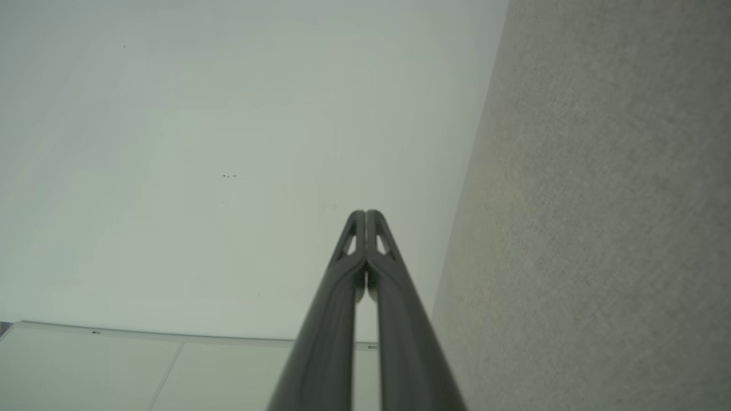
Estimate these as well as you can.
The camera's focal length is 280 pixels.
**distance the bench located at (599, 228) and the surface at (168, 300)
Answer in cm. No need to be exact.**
93 cm.

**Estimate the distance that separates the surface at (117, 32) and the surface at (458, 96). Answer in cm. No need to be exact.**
63 cm.

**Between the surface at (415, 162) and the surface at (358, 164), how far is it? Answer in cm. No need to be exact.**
12 cm.

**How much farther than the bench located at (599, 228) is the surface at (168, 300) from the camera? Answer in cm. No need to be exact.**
59 cm.

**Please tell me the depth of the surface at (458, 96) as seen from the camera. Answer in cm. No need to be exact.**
53 cm.

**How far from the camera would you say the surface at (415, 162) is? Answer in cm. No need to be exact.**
57 cm.

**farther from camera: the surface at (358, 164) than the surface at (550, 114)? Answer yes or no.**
Yes.

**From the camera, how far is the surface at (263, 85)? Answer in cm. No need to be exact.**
52 cm.

